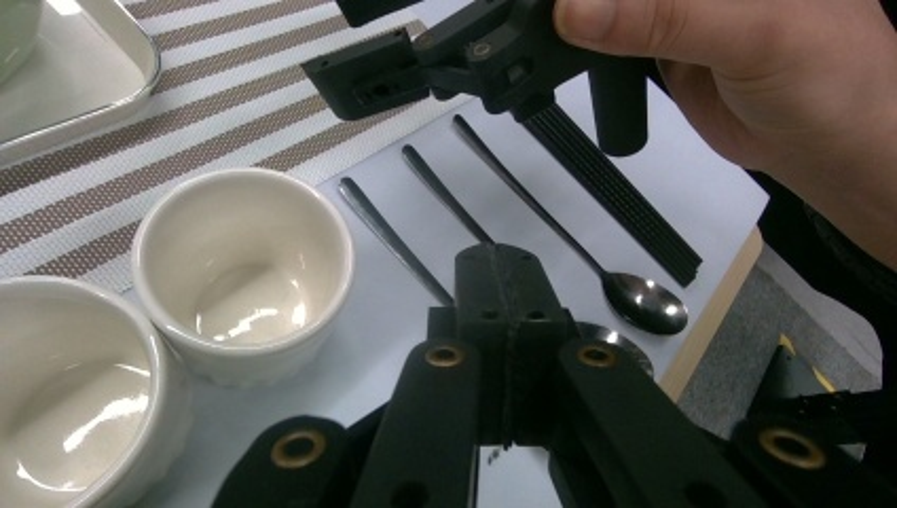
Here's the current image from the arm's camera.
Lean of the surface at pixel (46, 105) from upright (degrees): 89 deg
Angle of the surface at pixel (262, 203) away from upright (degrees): 9 deg
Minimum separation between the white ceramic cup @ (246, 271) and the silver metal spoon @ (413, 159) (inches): 4 inches
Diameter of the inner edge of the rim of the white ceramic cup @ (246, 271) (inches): 2 inches
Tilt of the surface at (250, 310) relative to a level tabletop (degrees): 4 deg
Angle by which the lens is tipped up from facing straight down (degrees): 33 deg
